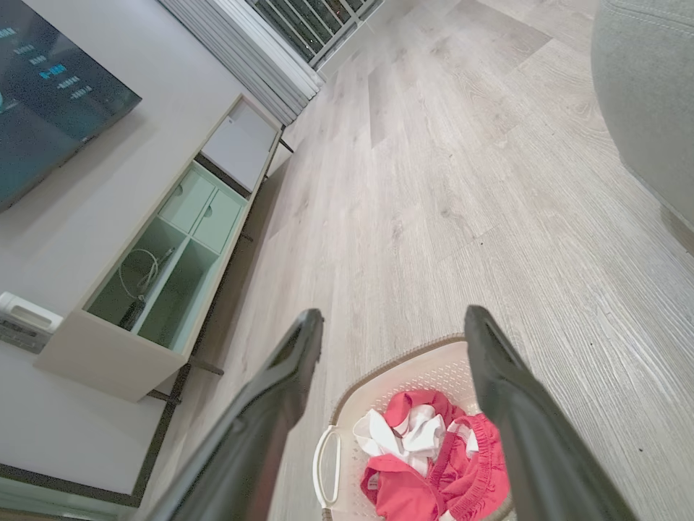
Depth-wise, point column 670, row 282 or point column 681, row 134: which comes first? Point column 681, row 134.
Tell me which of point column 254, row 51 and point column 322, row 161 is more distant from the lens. Point column 254, row 51.
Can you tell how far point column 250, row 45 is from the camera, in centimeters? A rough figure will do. 312 cm.
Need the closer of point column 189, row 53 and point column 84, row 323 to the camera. Point column 84, row 323.
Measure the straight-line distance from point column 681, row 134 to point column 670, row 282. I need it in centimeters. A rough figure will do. 29 cm.
